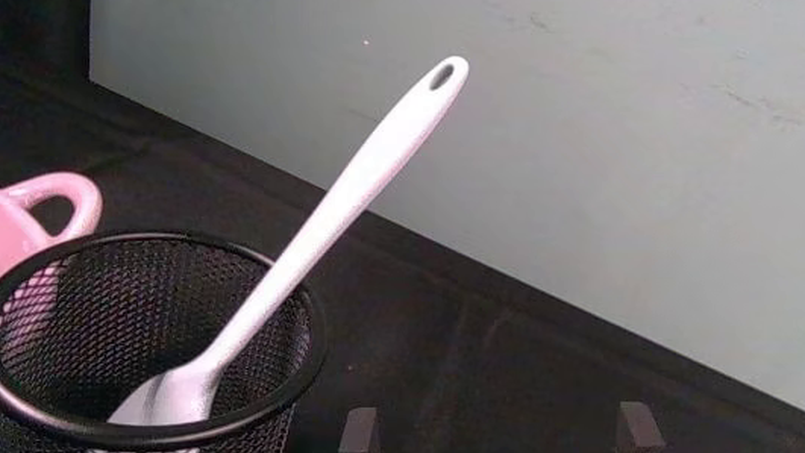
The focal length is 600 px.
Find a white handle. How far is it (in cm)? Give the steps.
Pixel: (413, 120)
Edge pixels: (204, 362), (465, 59)
Size in pixels = √((465 − 204)² + (362 − 59)²) = 400 px
Physical size ≈ 13.1 cm
Distance = focal length × physical size ÷ size in pixels = 600 × 13.1 ÷ 400 = 19.6 cm
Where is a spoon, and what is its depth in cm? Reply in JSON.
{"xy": [173, 397], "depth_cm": 19.4}
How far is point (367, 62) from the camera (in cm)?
74.1
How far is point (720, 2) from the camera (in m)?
0.603
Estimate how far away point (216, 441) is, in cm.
15.0
